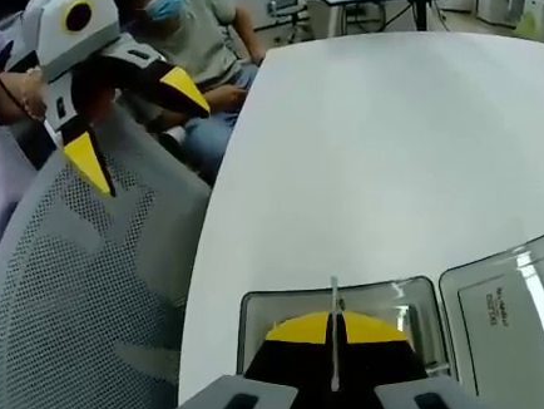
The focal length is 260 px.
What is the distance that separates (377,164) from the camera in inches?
9.97

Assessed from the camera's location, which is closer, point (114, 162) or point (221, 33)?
point (114, 162)

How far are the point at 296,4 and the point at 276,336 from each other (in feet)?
14.158

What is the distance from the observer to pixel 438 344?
0.352 feet

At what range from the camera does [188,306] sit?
22.0 cm

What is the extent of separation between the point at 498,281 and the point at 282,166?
0.238m

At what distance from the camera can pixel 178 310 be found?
24.5 cm

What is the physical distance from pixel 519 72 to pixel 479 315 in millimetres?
524

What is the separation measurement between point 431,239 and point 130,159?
0.292m

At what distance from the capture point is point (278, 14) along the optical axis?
2.957 meters

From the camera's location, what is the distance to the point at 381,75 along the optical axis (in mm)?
372

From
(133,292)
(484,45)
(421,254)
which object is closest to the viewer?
(421,254)

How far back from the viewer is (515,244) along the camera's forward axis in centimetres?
15.1

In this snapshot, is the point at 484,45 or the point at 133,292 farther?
the point at 484,45

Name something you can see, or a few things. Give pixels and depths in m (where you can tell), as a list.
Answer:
- face mask [167,3]
- mesh office chair [80,304]
- box tray [281,310]: 0.154 m
- thin clear divider [334,323]
- lid [543,335]

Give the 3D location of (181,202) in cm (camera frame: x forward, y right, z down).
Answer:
(28.1, -10.1, -0.1)

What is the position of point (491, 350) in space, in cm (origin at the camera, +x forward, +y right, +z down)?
(9.0, 11.4, 8.4)

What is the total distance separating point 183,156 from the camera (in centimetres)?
88.9
